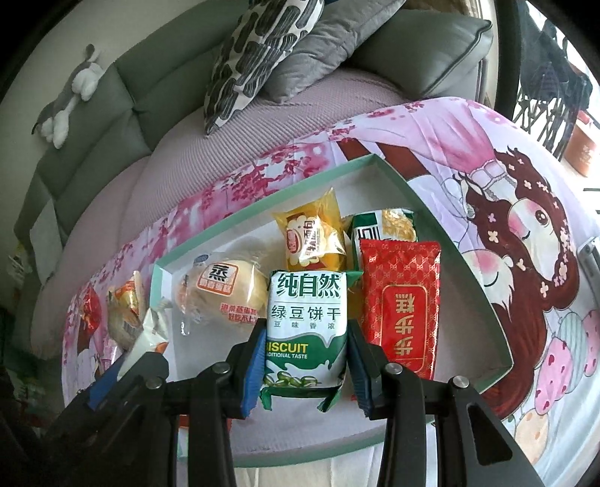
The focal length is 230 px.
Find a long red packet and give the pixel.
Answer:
(401, 304)

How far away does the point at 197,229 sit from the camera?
0.944 ft

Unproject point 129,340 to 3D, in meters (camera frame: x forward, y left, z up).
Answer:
(0.222, 0.225, -0.099)

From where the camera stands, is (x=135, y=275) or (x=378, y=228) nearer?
(x=378, y=228)

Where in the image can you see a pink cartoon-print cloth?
(506,180)

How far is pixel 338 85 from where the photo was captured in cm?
35.6

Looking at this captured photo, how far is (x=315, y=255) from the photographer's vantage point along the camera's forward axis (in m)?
0.163

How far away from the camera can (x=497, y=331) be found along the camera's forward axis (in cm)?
11.5

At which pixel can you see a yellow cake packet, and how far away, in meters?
(311, 236), 0.168 meters

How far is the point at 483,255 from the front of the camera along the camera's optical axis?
0.160 m

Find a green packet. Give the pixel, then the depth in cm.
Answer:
(386, 229), 17.3 cm

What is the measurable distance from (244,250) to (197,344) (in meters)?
0.114

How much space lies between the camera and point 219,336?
0.207 m

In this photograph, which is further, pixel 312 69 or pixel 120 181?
pixel 120 181

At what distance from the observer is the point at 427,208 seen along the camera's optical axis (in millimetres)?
168

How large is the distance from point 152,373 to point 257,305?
0.313 feet

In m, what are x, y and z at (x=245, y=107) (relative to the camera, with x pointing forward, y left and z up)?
(0.405, 0.128, 0.340)

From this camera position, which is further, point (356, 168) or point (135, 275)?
point (135, 275)

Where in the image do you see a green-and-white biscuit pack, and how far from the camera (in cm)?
[306,330], 11.0 cm

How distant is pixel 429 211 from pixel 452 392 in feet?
0.483

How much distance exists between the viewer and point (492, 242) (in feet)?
0.525

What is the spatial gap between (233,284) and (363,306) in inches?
3.91
